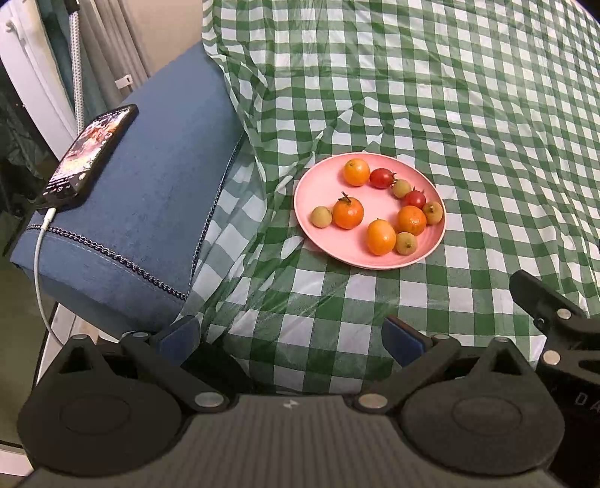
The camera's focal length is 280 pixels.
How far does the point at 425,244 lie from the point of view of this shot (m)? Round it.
0.31

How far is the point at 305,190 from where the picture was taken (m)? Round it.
0.36

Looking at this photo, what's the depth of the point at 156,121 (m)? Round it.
0.27

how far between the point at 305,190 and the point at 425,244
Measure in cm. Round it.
17

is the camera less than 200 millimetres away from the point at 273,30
No

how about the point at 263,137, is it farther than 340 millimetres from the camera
Yes

